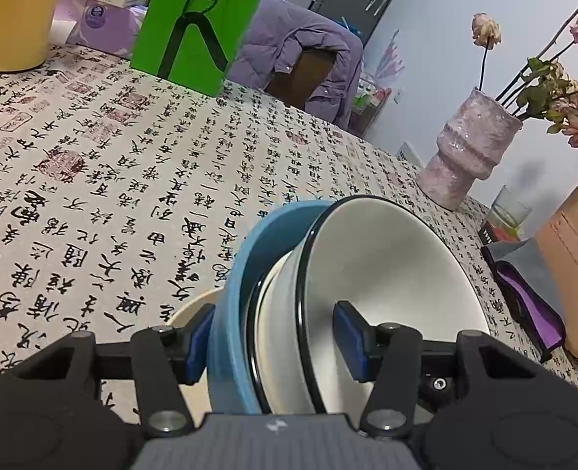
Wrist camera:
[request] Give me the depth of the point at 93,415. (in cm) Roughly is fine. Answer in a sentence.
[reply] Looking through the camera, the point at 93,415 is about 6 cm away.
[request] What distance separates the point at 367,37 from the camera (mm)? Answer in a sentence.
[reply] The point at 367,37 sits 2864 mm from the camera.
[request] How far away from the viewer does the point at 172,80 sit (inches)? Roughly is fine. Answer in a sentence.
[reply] In camera coordinates, the point at 172,80 has a depth of 24 in.
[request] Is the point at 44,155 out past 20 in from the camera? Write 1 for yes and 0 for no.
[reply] 0
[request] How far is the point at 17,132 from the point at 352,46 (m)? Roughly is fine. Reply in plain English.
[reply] Straight-line distance, the point at 17,132 to the point at 352,46: 1.18 m.
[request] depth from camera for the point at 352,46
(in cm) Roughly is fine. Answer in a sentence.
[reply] The point at 352,46 has a depth from the camera of 121 cm.
